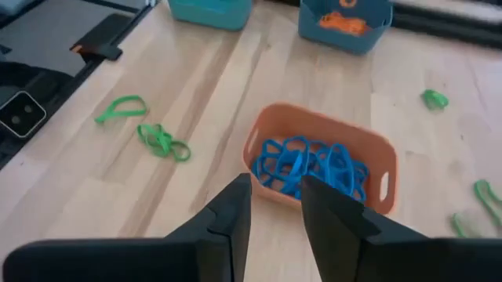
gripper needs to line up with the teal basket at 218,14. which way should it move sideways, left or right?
Left.

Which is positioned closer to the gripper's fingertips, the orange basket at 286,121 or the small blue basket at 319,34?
The orange basket.

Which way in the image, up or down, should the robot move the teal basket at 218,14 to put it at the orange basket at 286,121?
Down.

